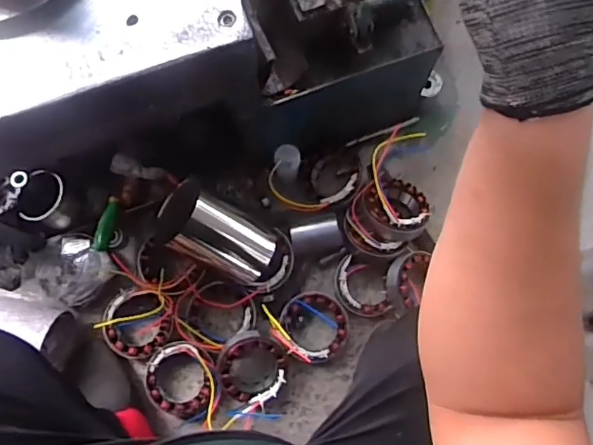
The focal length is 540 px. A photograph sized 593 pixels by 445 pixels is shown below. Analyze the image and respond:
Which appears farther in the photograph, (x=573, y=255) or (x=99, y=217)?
(x=99, y=217)

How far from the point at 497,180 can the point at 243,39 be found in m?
0.38

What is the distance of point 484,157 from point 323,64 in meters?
0.49

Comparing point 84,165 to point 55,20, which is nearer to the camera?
point 55,20

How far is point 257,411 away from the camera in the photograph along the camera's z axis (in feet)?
2.92

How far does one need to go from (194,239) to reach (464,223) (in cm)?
58.7

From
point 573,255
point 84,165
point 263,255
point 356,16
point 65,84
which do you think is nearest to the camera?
point 573,255

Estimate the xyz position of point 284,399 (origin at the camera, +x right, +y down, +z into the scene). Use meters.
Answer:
(-0.020, 0.302, 0.914)

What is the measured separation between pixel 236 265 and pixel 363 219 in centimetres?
23.0

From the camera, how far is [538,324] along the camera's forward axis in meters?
0.32

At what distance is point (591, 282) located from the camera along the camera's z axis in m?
0.83

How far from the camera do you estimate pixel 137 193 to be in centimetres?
97.5

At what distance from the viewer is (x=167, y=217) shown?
0.84 metres

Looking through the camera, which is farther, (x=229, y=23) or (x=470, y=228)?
(x=229, y=23)

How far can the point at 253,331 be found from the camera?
0.89 metres

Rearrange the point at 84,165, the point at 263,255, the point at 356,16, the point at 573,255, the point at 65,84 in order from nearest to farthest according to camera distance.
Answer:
the point at 573,255 < the point at 65,84 < the point at 356,16 < the point at 263,255 < the point at 84,165

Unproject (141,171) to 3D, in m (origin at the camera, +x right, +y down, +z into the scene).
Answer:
(-0.282, -0.093, 0.977)

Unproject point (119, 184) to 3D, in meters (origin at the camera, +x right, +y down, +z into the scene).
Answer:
(-0.317, -0.067, 0.960)

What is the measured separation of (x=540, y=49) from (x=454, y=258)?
0.14 metres

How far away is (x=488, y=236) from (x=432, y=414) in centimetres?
16.4

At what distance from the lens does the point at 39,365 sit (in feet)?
1.90

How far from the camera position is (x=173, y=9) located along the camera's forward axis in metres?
0.59

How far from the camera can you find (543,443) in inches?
14.11
